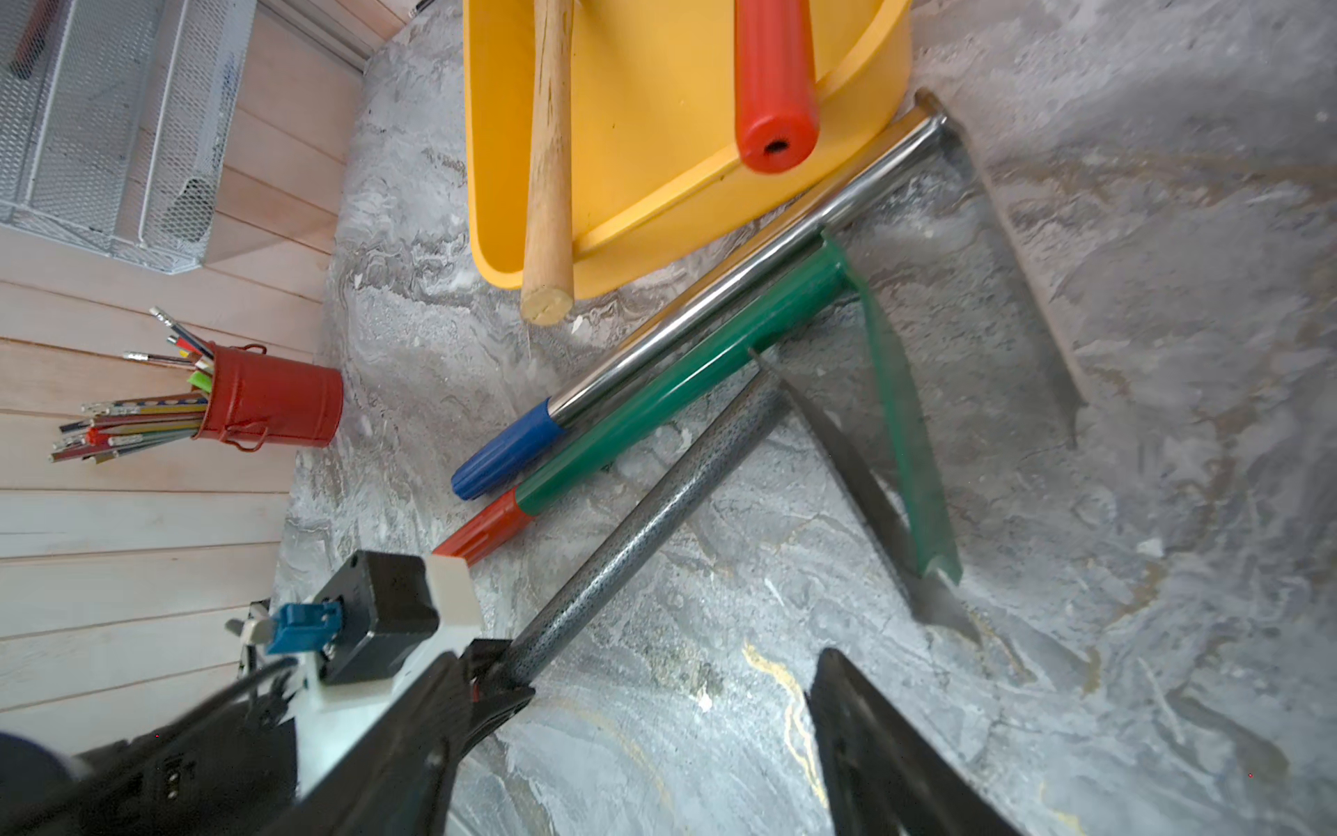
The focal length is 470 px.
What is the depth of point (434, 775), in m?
0.08
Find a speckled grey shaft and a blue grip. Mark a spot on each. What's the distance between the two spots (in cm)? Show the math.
Speckled grey shaft: pixel (754, 410), depth ≈ 22.0 cm
Blue grip: pixel (536, 430), depth ≈ 30.9 cm
Difference across the image ≈ 12.3 cm
Depth difference = 30.9 - 22.0 = 8.9 cm
Total distance = √(difference across the image² + depth difference²) = √(12.3² + 8.9²) = 15.2 cm
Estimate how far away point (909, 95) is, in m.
0.22
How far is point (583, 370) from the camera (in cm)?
32.4
